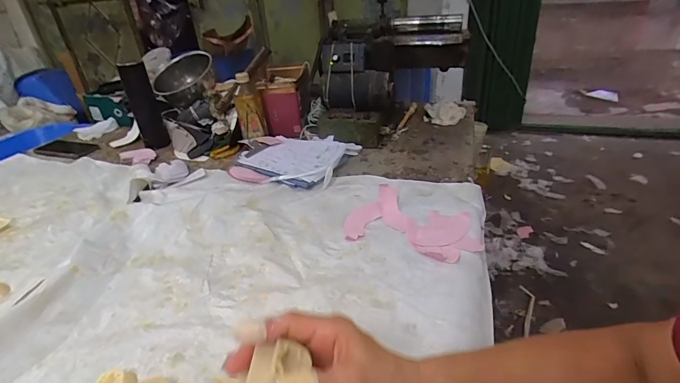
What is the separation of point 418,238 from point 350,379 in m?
0.35

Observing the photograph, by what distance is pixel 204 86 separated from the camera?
1.04 m

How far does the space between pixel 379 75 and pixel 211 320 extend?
0.59m

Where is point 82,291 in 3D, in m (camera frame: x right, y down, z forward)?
(-0.363, 0.141, 0.520)

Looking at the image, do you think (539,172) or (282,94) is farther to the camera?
(539,172)

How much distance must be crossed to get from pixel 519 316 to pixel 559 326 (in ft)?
0.40

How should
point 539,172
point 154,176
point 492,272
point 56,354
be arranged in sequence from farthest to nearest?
point 539,172, point 492,272, point 154,176, point 56,354

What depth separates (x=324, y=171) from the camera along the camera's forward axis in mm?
751

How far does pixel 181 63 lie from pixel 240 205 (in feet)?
2.04

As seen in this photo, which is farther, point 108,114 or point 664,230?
point 664,230

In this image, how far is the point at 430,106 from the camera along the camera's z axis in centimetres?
102.7

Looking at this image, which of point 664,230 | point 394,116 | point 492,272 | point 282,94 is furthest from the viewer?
point 664,230

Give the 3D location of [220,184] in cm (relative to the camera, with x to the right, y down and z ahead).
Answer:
(-25.4, -1.4, 78.8)

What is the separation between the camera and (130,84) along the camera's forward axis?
2.994ft

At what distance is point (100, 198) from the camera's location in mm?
764

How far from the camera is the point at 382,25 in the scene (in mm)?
840

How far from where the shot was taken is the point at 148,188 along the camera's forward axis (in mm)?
756

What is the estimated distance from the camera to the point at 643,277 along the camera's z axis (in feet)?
4.50

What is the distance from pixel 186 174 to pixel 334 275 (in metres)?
0.48

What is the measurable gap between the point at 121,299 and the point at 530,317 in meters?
1.24

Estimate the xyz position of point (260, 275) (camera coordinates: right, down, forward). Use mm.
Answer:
(-115, 122, 535)

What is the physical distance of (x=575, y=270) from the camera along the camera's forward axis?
141.5 cm

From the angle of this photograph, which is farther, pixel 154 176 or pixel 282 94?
pixel 282 94
